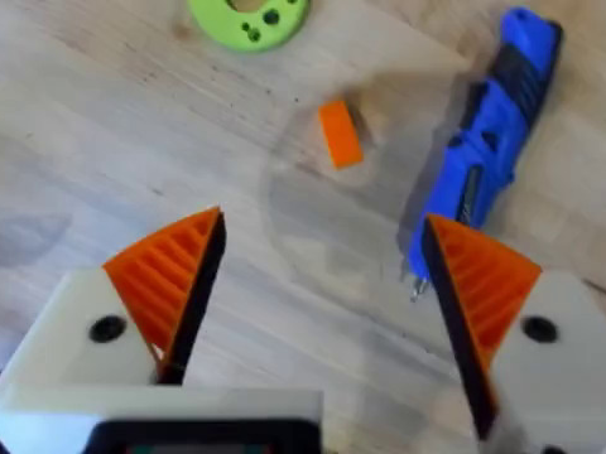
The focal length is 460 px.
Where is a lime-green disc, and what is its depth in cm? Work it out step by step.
Pixel: (250, 32)
Edges: (200, 25), (299, 25)
Span in pixels = 299 - 200 = 99 px
True span ≈ 7.5 cm
Distance from the camera = focal length × true span / span in pixels = 460 × 7.5 / 99 = 34.8 cm
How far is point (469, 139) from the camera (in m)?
0.34
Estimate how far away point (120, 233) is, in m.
0.40
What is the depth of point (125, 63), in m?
0.37
